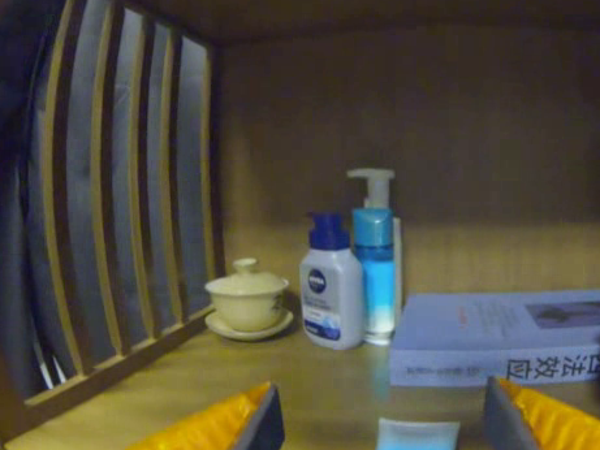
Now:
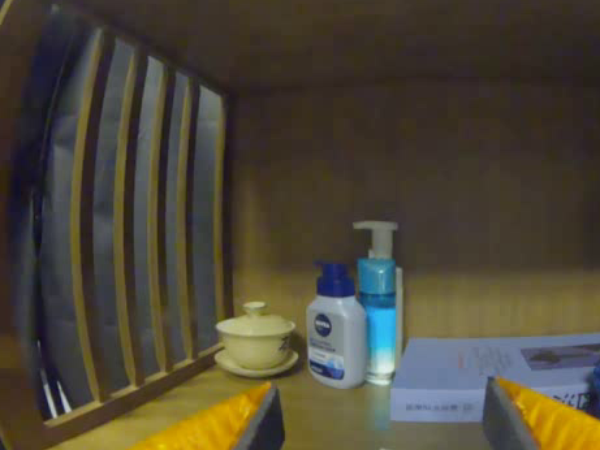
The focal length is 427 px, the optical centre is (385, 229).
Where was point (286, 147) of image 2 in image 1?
[274, 96]
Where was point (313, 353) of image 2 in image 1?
[307, 312]
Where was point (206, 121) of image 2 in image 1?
[189, 73]
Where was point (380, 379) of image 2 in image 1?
[379, 338]
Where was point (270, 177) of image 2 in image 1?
[257, 128]
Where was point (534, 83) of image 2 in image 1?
[536, 27]
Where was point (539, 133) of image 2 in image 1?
[542, 77]
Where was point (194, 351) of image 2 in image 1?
[183, 315]
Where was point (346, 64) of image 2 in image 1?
[335, 6]
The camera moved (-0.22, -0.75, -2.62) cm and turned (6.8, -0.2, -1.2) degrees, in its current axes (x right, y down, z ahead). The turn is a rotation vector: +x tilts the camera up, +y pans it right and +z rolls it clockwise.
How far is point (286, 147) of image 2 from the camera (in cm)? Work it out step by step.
In image 1: (274, 96)
Lens distortion: too large to triangulate
Depth ≈ 49.2 cm
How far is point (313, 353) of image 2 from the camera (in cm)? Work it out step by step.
In image 1: (307, 312)
Lens distortion: too large to triangulate
Depth ≈ 38.7 cm
